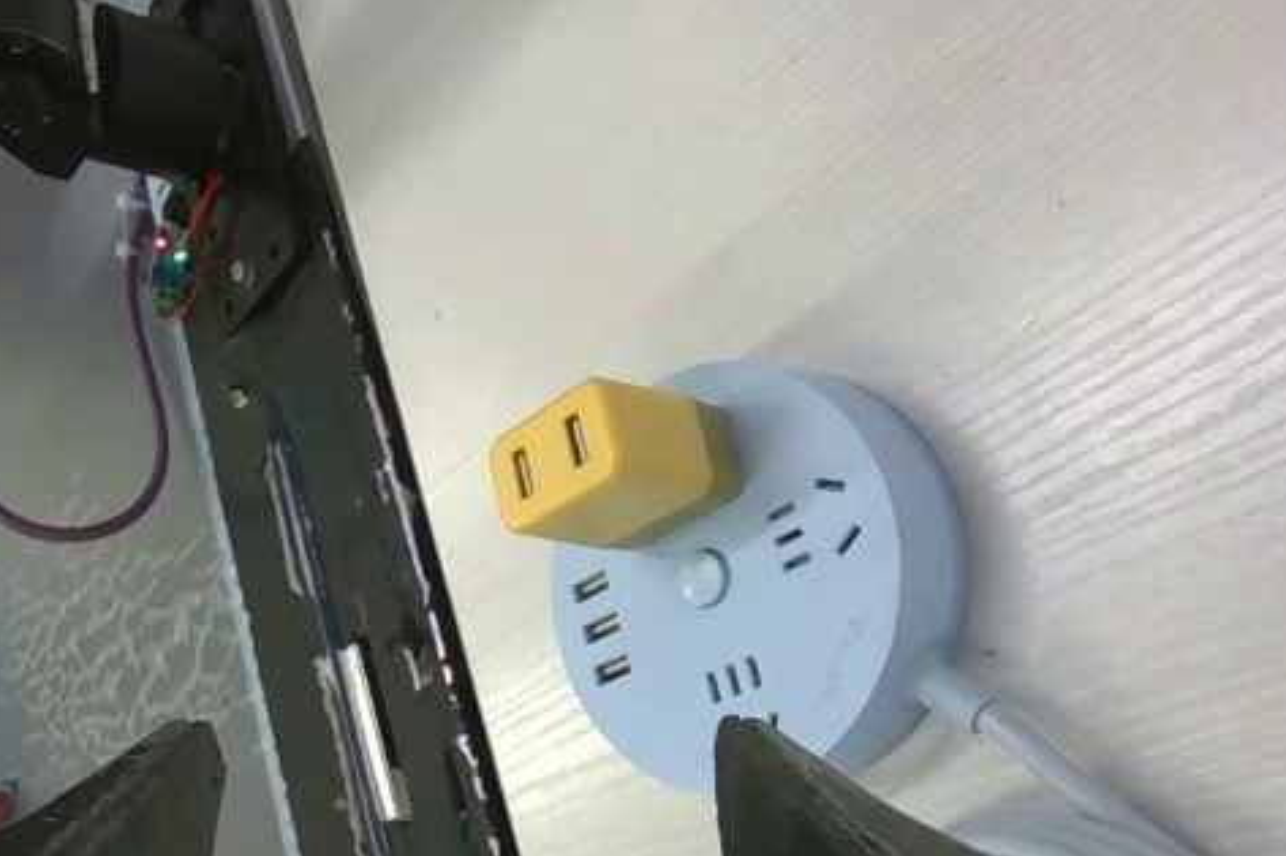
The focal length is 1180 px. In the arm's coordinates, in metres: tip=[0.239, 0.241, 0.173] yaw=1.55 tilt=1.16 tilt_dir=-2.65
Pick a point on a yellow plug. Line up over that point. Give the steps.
Yellow plug: at (618, 468)
Spot straight below the gripper: (990, 702)
Gap right in the image ≈ -0.056 m
Gap up in the image ≈ 0.051 m
Image right, in the arm's axes = (cos(yaw), sin(yaw)) = (cos(1.55), sin(1.55)) = (0.021, 1.000)
Image up, in the arm's axes = (-sin(yaw), cos(yaw)) = (-1.000, 0.021)
Move = gap right · image right + gap up · image up = -0.056 · (0.021, 1.000) + 0.051 · (-1.000, 0.021) = (-0.052, -0.055) m
Goal = tip + move = (0.239, 0.241) + (-0.052, -0.055) = (0.187, 0.186) m
Distance to move = √((-0.052)² + (-0.055)²) = 0.076 m
Already lined up (within 0.02 m)? 0.076 ≥ 0.02, so no
